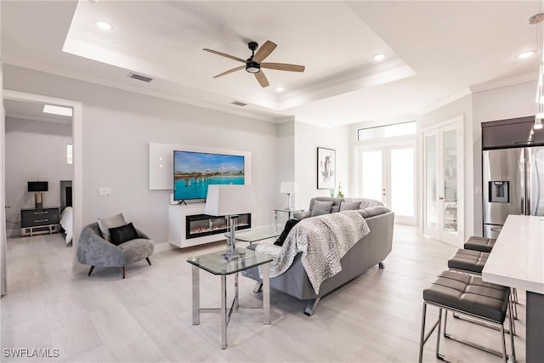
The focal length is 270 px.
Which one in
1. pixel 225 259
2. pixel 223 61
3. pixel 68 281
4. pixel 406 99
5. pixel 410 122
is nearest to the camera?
pixel 225 259

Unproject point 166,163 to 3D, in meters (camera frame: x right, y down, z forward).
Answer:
(-1.89, -0.32, 4.79)

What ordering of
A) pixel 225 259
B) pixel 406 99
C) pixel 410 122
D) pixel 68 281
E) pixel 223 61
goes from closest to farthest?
pixel 225 259, pixel 68 281, pixel 223 61, pixel 406 99, pixel 410 122

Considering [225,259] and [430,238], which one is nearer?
[225,259]

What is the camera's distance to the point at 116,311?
2.65 meters

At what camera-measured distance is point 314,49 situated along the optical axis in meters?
3.72

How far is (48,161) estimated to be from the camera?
6.49m

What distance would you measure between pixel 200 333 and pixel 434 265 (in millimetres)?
3465

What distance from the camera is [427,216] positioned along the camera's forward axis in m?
5.85

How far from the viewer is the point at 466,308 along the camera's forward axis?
5.13 ft

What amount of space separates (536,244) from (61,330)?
11.9ft

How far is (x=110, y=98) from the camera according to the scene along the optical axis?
4199 millimetres

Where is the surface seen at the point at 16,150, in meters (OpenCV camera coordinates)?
(-5.78, -0.69, 6.08)

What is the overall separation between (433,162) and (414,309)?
401 cm

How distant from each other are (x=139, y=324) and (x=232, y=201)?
140 cm

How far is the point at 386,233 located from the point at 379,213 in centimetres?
35

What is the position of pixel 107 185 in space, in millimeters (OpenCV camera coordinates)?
(-2543, 66, 4156)

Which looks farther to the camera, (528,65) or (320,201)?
(320,201)

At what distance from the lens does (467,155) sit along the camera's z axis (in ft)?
15.1

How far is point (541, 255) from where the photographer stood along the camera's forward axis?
1.40 meters

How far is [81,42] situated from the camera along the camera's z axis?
3.33 meters

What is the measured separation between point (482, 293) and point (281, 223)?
16.3 ft
